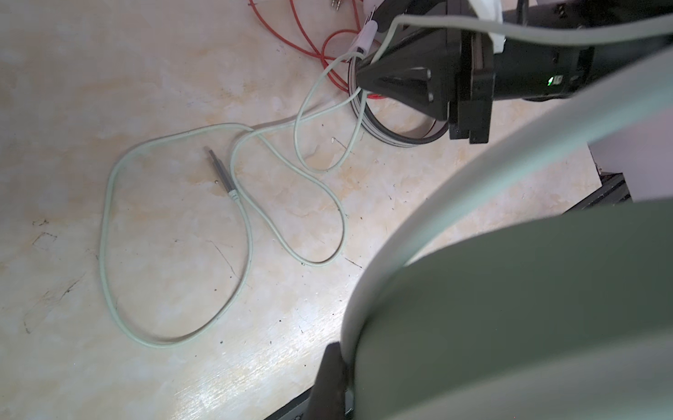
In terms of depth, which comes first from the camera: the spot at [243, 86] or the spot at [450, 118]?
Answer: The spot at [450, 118]
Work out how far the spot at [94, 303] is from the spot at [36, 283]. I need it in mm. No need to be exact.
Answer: 44 mm
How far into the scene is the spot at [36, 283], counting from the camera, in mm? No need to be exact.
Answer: 273 mm
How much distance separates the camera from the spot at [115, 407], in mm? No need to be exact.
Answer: 287 mm
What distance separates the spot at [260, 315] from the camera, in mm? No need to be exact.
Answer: 335 mm
